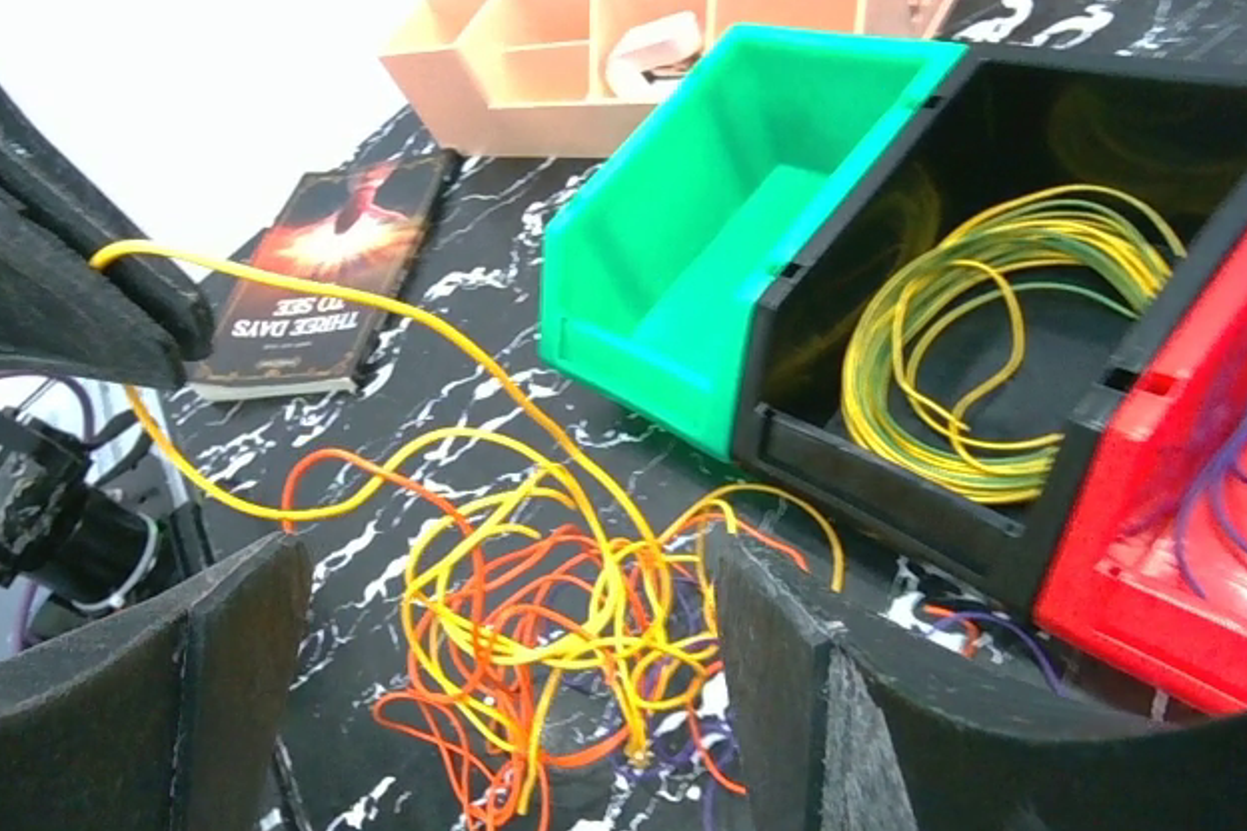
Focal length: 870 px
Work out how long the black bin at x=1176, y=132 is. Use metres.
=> About 0.182 m, I think.
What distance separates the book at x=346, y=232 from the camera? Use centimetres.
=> It's 62.7 cm away.
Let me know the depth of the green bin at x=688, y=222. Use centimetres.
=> Looks like 43.4 cm.
